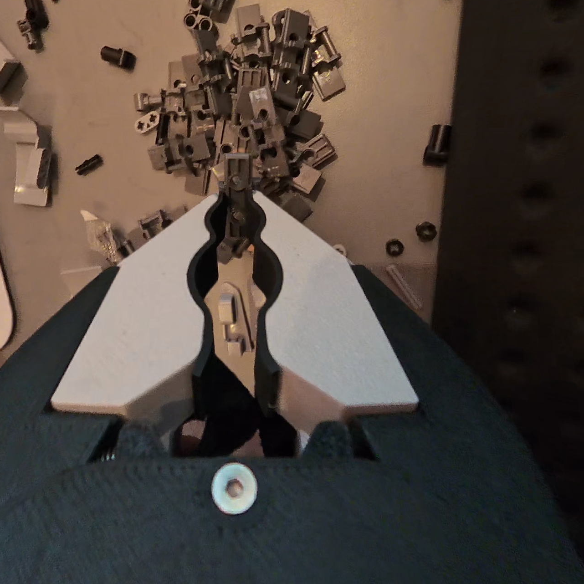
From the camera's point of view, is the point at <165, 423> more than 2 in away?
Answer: Yes
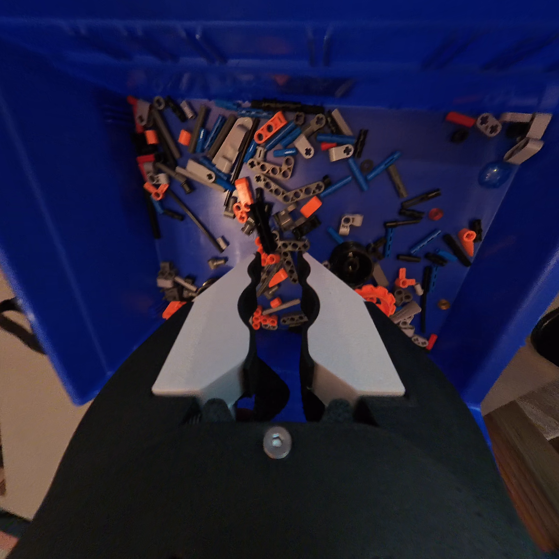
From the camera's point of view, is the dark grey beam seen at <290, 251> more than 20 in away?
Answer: No
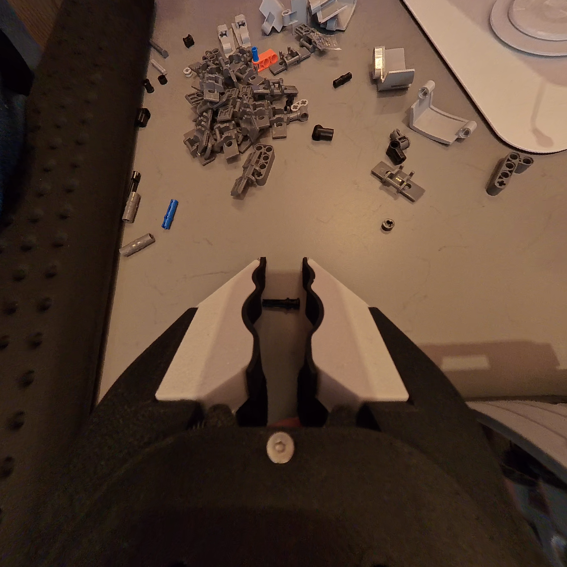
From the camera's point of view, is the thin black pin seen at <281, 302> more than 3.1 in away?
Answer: Yes
